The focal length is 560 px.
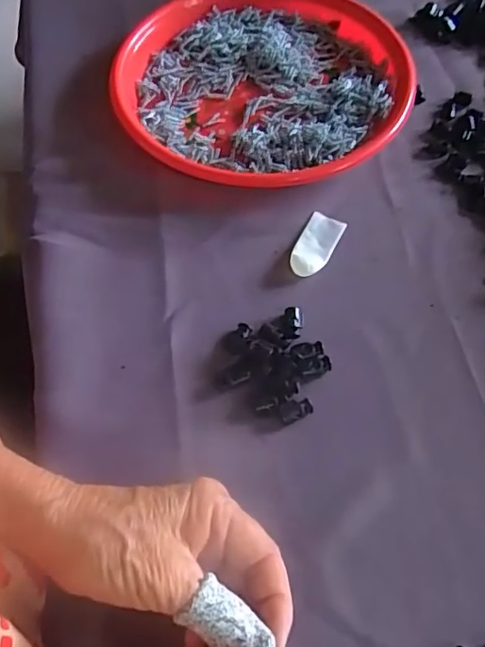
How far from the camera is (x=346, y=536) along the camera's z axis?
311 millimetres

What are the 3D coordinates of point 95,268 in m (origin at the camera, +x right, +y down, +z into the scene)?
(-0.104, -0.039, 0.396)

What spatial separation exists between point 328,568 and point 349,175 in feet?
0.884

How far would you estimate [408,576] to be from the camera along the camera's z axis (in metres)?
0.300

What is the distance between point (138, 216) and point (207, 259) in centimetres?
6.4

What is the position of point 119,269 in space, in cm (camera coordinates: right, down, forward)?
(-8.7, -3.8, 39.6)

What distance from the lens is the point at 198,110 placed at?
18.17 inches

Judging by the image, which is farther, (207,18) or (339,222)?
(207,18)

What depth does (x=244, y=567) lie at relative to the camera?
0.265 m

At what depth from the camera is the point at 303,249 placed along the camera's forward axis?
1.292 feet

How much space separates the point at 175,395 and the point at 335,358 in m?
0.103

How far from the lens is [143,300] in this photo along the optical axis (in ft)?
1.258

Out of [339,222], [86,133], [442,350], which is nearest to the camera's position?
[442,350]

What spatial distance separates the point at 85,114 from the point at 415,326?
1.077ft

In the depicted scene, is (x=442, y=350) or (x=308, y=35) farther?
(x=308, y=35)

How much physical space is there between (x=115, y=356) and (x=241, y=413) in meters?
0.091

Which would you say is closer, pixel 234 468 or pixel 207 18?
pixel 234 468

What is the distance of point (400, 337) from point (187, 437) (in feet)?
0.492

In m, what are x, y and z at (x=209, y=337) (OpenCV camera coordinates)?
(-0.022, 0.009, 0.369)

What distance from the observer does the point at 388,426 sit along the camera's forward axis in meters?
0.339

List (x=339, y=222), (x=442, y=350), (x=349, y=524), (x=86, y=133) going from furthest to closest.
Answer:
(x=86, y=133), (x=339, y=222), (x=442, y=350), (x=349, y=524)

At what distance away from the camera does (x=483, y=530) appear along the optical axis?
0.310m

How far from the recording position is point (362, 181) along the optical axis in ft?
1.370
